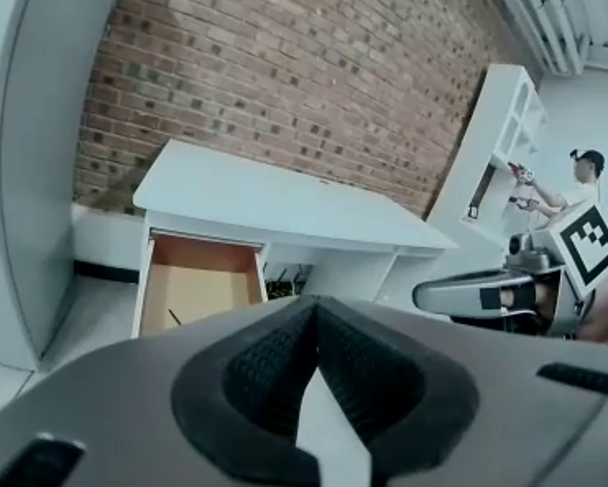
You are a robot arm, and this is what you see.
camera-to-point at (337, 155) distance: 49.1 inches
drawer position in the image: (199, 287)
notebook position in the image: not in this picture
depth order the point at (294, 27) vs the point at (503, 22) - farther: the point at (503, 22)
